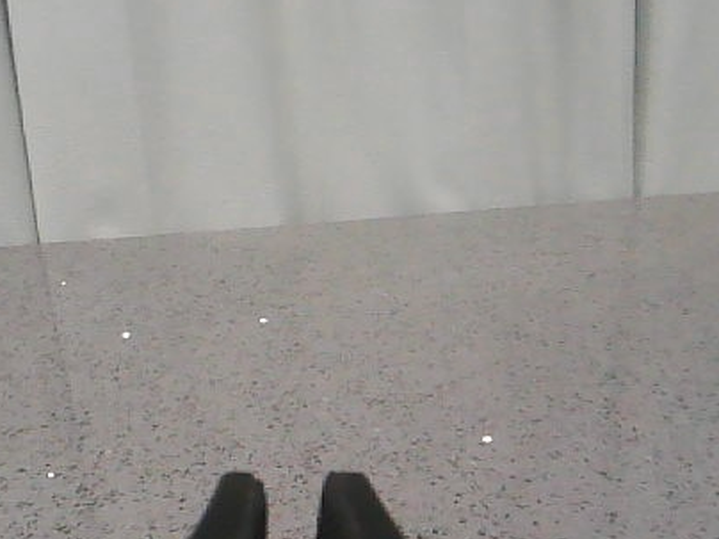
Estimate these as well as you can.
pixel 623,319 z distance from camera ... 442 mm.
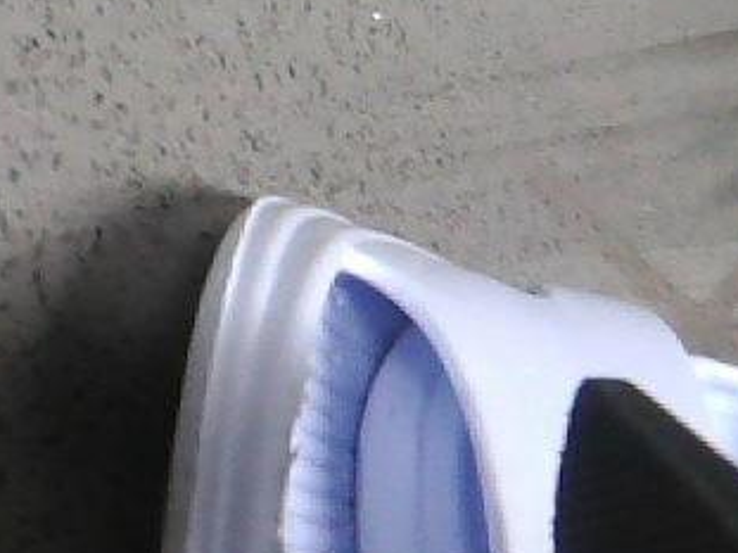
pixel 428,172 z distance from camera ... 276 mm.
